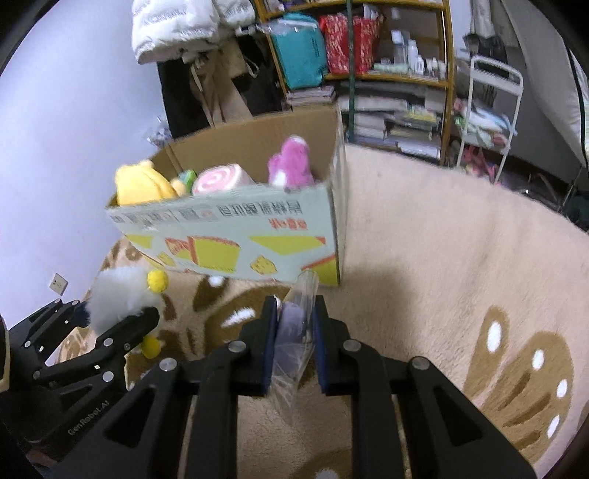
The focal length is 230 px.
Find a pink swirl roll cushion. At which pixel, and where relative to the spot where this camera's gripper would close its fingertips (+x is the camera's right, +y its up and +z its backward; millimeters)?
(221,179), offset (-86, 112, -120)

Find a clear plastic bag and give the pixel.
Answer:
[295,332]

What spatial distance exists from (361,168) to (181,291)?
0.938 feet

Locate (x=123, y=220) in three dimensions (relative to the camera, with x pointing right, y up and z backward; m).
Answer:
(-0.171, 0.024, -0.181)

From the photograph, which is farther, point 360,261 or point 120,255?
point 120,255

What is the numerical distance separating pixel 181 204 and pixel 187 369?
0.12 meters

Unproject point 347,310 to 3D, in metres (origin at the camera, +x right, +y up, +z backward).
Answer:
(0.047, -0.058, -0.190)

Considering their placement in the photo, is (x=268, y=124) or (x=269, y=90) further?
(x=269, y=90)

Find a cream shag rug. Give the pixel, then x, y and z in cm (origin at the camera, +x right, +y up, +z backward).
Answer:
(442, 265), at (14.9, -2.1, -19.1)

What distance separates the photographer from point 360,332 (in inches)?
6.94

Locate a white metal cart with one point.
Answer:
[490, 118]

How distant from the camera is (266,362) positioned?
7.3 centimetres

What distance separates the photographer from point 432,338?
15.6cm

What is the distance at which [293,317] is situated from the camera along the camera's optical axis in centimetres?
11.2

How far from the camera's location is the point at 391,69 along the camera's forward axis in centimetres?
59.9

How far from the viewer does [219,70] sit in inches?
27.78

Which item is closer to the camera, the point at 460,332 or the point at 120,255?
the point at 460,332

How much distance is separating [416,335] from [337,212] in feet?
0.41

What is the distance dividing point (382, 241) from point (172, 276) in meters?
0.25

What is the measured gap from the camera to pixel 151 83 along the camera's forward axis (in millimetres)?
745

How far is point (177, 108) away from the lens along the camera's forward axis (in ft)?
2.41
